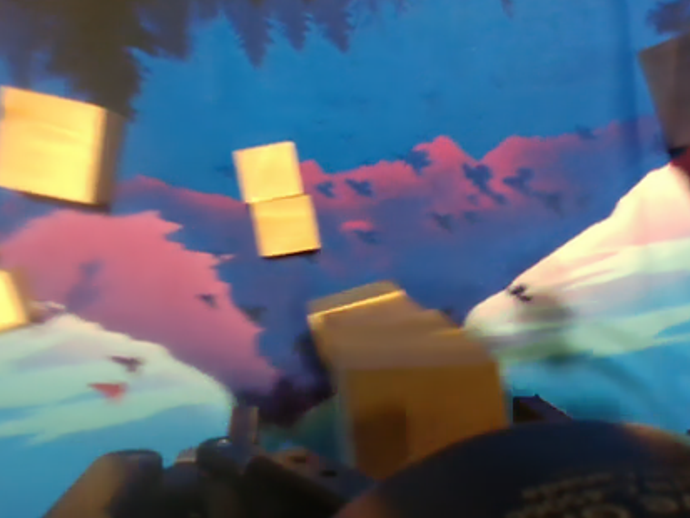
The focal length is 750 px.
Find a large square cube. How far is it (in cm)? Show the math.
Location: (57, 134)
Edge pixels: (46, 195), (64, 99)
Span in the image = sqrt((64 - 46)^2 + (195 - 99)^2) = 98 px
Physical span ≈ 5.0 cm
Distance from the camera = focal length * physical span / span in the image = 750 * 5.0 / 98 = 38.3 cm
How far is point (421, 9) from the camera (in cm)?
41.9
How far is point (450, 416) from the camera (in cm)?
24.5
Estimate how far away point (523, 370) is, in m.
0.438
